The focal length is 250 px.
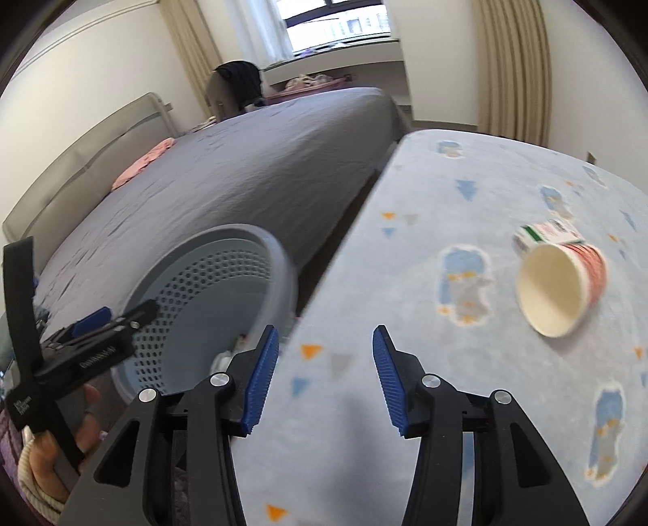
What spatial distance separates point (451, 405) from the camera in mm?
62

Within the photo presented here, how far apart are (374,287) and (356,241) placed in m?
0.06

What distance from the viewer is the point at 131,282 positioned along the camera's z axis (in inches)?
12.13

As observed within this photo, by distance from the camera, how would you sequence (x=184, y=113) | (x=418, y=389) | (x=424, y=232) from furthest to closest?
(x=184, y=113), (x=424, y=232), (x=418, y=389)

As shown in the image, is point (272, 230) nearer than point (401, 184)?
No

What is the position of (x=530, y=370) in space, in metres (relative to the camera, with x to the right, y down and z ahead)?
(0.153, 0.070, 0.128)

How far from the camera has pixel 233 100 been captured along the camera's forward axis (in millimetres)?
1522

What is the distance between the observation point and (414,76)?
1.28 metres

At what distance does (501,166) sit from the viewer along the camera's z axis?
299 mm

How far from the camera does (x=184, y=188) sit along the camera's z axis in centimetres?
48.0

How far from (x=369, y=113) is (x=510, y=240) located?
74.2 centimetres

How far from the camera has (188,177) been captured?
540 mm

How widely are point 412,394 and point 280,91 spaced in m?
2.80

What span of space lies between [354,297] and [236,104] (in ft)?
6.90

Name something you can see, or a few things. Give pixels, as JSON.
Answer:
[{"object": "paper cup", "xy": [561, 287]}, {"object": "small box", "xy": [547, 233]}]

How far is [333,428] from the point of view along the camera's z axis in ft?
0.48

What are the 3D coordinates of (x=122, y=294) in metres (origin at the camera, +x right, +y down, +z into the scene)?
(-0.322, 0.028, 0.296)

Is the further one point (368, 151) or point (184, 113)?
point (184, 113)
